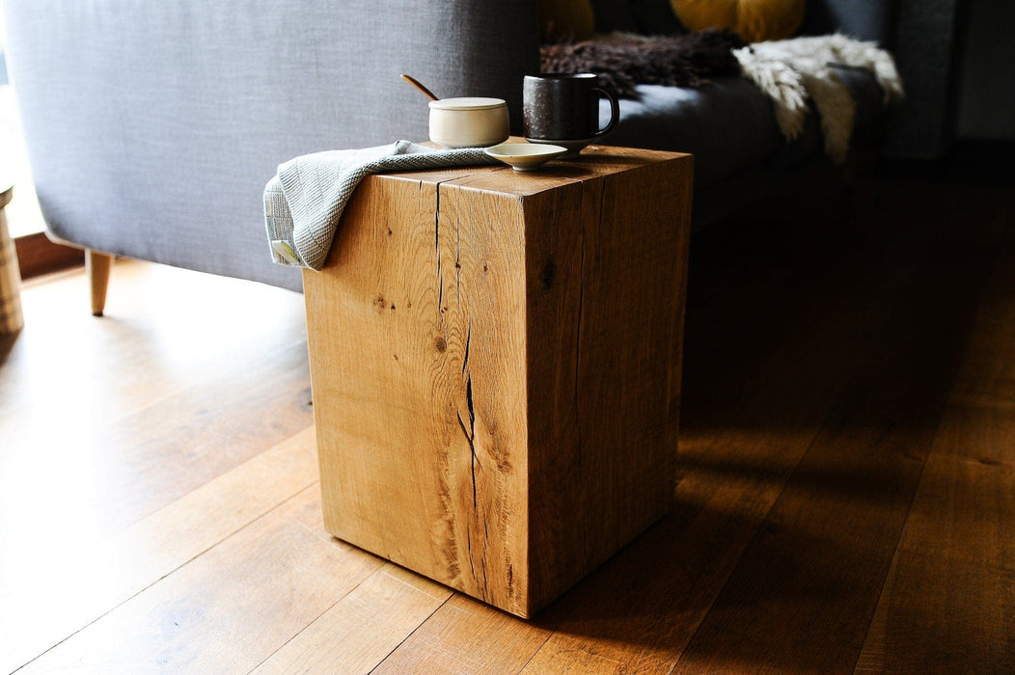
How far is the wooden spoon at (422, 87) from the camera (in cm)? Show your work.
Opposite edges: (402, 73), (438, 100)
Real size across the line of sight ≈ 5.2 cm
Apparent size = sqrt((438 - 402)^2 + (100 - 73)^2) = 45 px
Focal length ≈ 900 px
Depth = focal length * real size / apparent size = 900 * 5.2 / 45 = 104.0 cm
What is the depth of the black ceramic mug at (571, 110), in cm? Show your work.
Opposite edges: (522, 115), (620, 115)
Real size across the line of sight ≈ 10.5 cm
Apparent size = 620 - 522 = 98 px
Depth = focal length * real size / apparent size = 900 * 10.5 / 98 = 96.4 cm
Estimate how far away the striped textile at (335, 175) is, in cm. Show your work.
Opposite edges: (282, 265), (479, 148)
Real size across the line of sight ≈ 24.5 cm
Apparent size = sqrt((479 - 282)^2 + (265 - 148)^2) = 229 px
Depth = focal length * real size / apparent size = 900 * 24.5 / 229 = 96.3 cm
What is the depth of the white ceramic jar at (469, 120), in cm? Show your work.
Opposite edges: (428, 123), (509, 123)
Real size across the line of sight ≈ 9.0 cm
Apparent size = 509 - 428 = 81 px
Depth = focal length * real size / apparent size = 900 * 9.0 / 81 = 100.0 cm
